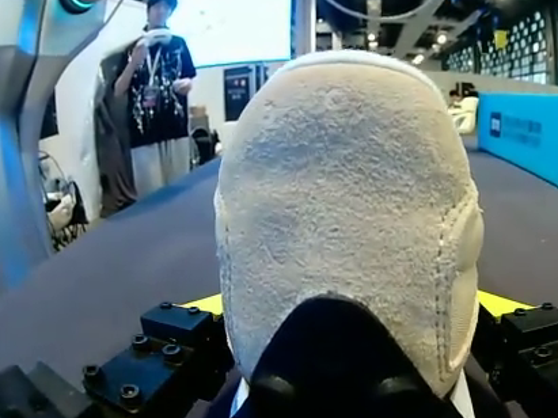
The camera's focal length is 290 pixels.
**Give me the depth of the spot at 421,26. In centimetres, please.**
458.9 centimetres

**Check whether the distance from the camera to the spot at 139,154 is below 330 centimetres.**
Yes

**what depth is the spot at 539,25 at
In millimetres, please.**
3167 millimetres

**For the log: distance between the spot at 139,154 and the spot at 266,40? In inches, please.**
43.2 inches

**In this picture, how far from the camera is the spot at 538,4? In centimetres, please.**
295.3 centimetres

